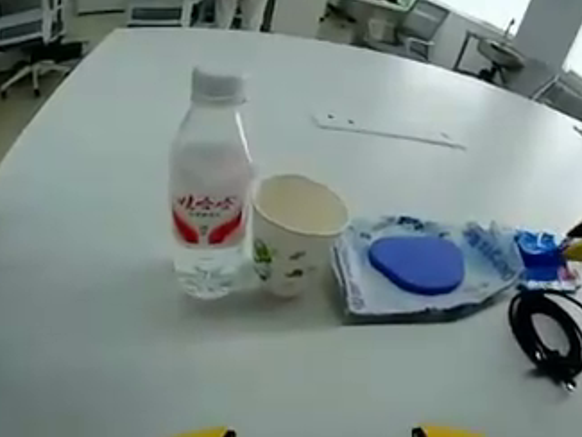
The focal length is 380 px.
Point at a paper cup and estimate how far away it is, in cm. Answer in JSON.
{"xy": [299, 215], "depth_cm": 30.3}
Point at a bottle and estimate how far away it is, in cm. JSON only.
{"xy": [212, 169], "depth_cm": 20.8}
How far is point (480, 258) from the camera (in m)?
0.393
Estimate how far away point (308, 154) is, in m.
0.478
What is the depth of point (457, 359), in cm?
30.7
